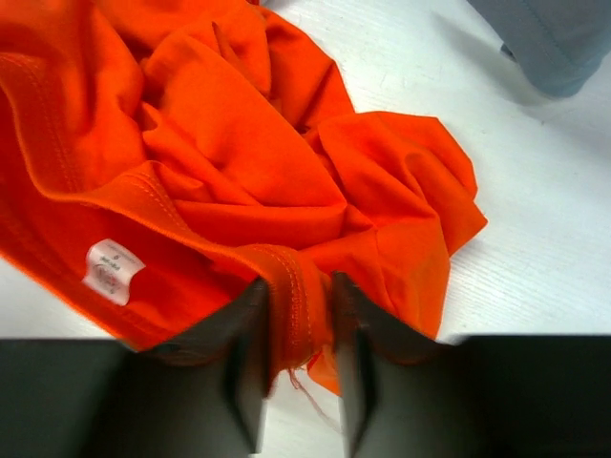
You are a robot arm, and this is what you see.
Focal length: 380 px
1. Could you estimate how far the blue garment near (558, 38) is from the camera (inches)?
7.4 in
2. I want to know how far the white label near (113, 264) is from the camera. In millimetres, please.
164 mm
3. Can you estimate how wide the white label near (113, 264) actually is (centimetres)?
2.1 cm
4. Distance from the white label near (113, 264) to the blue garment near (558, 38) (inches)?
9.5 in
